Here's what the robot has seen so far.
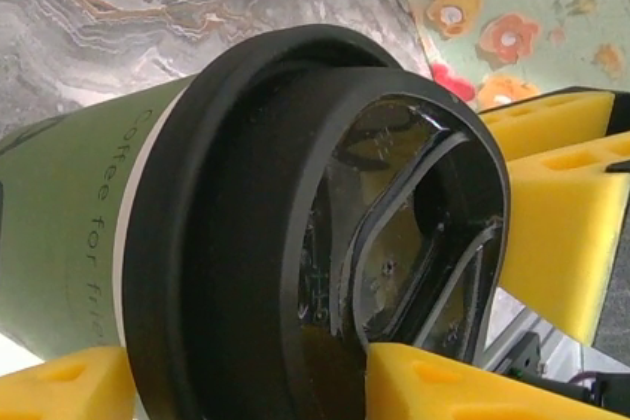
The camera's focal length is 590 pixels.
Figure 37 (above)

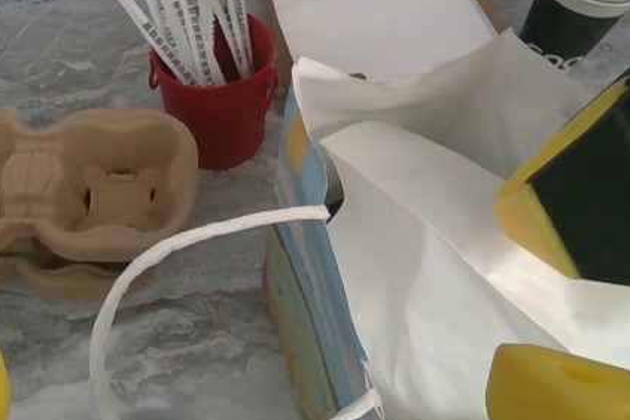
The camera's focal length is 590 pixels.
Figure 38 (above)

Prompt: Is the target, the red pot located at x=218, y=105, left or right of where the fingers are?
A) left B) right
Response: A)

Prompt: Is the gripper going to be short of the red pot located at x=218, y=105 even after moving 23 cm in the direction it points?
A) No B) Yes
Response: B)

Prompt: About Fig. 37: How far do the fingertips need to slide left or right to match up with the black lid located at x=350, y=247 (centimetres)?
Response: 1.7 cm right

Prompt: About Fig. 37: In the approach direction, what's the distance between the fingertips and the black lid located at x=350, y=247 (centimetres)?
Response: 1.2 cm

